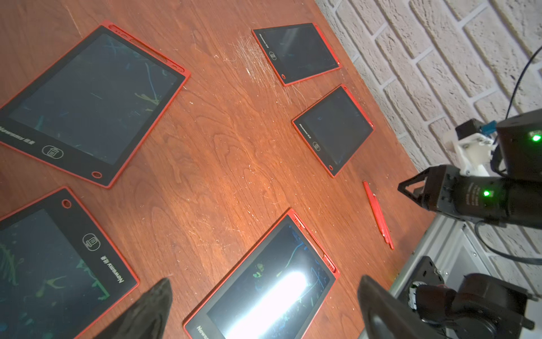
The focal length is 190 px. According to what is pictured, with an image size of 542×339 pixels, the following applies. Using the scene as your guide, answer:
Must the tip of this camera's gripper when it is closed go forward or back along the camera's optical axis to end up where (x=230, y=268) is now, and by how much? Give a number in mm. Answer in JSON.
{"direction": "forward", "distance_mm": 181}

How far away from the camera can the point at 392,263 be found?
39.6cm

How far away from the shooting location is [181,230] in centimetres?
26.6

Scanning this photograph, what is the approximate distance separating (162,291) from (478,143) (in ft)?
1.447

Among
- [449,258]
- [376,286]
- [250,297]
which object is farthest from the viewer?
[449,258]

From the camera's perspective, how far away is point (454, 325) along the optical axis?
313 mm

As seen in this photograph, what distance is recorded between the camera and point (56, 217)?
0.219 m

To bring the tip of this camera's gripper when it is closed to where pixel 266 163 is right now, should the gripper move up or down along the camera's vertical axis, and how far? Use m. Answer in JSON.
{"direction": "up", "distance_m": 0.069}

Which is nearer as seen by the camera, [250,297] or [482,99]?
[250,297]

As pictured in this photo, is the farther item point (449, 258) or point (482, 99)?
point (449, 258)

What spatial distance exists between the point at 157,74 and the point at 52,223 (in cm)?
23.8

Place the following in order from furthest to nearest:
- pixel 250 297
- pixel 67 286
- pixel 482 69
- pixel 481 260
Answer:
pixel 481 260
pixel 482 69
pixel 250 297
pixel 67 286

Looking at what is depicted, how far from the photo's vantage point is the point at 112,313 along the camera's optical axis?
8.51 inches

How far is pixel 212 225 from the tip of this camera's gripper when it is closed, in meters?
0.206

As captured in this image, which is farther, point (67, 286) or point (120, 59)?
point (120, 59)

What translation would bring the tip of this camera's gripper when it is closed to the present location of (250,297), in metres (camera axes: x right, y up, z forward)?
(-0.024, -0.117, 0.180)

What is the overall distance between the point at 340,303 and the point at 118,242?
349 mm

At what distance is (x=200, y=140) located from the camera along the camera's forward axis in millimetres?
312

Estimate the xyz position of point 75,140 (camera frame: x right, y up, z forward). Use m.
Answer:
(-0.249, 0.041, 0.246)

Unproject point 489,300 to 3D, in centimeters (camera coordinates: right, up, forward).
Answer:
(32.9, -17.5, 28.0)

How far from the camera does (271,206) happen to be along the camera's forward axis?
328mm

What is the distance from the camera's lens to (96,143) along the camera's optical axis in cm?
25.4

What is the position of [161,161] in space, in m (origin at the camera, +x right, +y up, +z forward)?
(-0.156, 0.018, 0.281)

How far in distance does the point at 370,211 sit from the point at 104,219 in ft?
1.520

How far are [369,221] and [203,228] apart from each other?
0.336 m

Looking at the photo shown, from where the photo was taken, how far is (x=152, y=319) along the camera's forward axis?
7.6cm

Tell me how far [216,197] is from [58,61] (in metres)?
0.281
